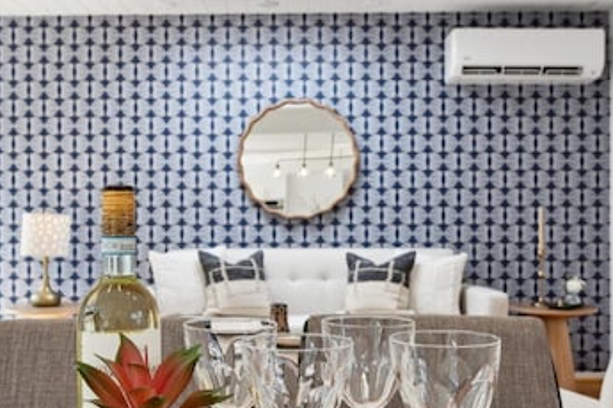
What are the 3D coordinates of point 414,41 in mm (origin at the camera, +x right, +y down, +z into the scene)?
(761, -1144, 5104)

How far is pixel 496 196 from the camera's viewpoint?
16.7 ft

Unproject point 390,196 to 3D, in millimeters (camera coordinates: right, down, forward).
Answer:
(589, -54, 5076)

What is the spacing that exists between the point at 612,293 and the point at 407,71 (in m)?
2.13

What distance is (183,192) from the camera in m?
5.05

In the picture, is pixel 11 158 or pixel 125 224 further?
pixel 11 158

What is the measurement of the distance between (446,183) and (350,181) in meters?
0.68

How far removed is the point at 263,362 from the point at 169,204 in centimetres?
456

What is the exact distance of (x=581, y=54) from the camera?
4.81 meters

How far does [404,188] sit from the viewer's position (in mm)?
5081

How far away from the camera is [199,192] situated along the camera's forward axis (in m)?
5.05

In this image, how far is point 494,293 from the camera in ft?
14.1

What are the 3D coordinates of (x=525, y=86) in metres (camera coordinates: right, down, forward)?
(1.53, -0.83, 5.11)

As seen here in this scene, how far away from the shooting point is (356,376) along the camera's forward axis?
0.67 m

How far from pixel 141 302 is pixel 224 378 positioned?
11 centimetres

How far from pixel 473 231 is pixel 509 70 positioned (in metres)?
1.13

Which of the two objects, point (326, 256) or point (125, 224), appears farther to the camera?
point (326, 256)

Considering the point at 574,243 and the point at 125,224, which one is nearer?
the point at 125,224

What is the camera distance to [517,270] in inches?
200

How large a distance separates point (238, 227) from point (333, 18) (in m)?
1.62

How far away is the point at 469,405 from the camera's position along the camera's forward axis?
0.57 meters
